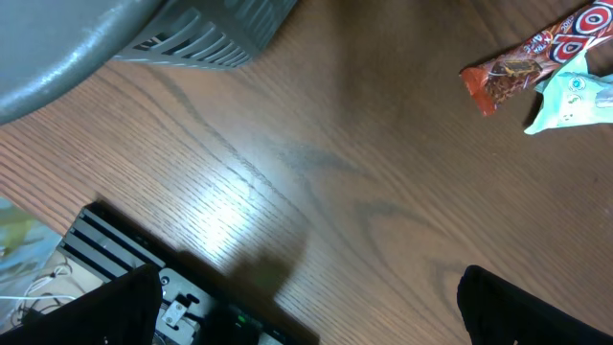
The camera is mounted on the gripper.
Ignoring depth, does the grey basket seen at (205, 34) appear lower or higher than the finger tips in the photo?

higher

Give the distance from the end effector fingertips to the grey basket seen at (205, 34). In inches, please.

4.7

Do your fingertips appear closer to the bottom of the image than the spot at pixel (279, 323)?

no

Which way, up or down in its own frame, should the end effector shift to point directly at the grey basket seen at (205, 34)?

up

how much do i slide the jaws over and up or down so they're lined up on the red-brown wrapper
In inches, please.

right by 7.5 / up by 0.9

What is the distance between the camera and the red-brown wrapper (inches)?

12.0

